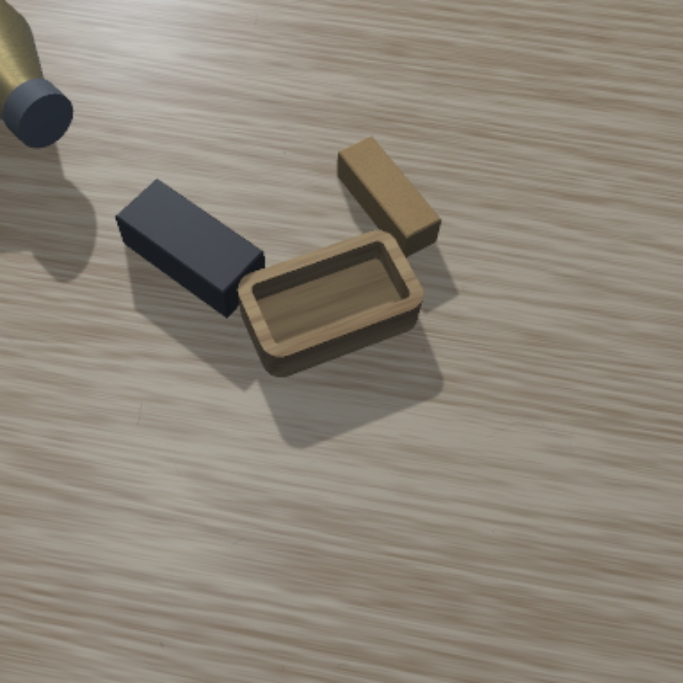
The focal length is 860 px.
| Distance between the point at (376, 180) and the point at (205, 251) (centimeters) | 8.9 |
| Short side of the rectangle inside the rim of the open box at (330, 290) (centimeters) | 3.2 |
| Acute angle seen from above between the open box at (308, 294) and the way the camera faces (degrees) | 62 |
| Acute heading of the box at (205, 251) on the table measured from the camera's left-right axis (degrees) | 38 |
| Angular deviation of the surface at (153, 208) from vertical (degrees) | 90 |
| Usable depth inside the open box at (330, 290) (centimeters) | 1.5 |
